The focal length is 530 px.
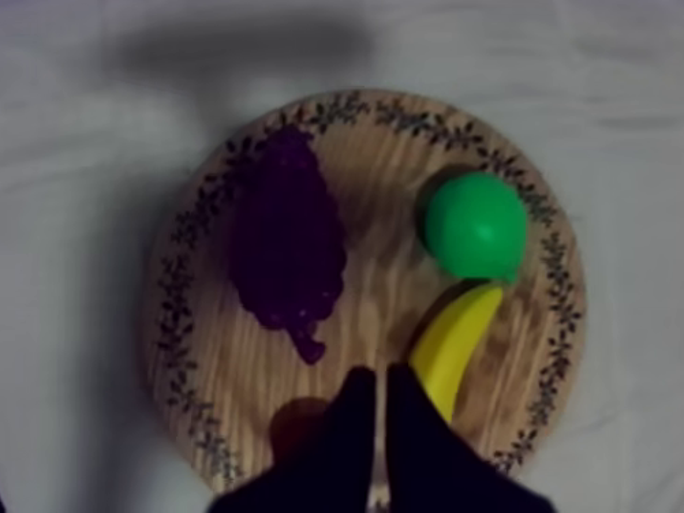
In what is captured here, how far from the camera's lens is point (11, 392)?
0.291m

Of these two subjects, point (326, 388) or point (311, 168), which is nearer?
point (311, 168)

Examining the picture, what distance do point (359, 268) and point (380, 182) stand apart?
55mm

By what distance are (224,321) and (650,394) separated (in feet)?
1.149

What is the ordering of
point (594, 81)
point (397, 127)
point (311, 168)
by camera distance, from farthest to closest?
point (594, 81) → point (397, 127) → point (311, 168)

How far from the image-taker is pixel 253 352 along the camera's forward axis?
0.318 meters

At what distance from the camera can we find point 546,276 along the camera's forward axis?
35.8cm

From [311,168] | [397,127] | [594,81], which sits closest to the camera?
[311,168]

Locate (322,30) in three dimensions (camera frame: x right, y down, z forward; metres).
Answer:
(-0.015, -0.146, 0.323)

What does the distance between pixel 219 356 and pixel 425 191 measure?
0.544 feet

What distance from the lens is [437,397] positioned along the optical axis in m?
0.308

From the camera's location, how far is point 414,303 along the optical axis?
0.339 metres

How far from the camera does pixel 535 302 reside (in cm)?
35.7

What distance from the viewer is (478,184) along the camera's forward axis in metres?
0.302

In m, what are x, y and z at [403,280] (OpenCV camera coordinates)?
(0.039, 0.015, 0.338)

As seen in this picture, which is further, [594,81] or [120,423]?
[594,81]

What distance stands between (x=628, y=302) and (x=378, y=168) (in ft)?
0.754

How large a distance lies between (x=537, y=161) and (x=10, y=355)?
38.4 cm

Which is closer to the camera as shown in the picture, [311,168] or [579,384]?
[311,168]

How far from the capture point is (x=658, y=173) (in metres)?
0.381

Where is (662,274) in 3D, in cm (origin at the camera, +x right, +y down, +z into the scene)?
(26.7, 1.5, 38.5)

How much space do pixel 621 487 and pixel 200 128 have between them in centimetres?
43.7

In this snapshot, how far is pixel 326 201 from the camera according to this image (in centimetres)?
28.9
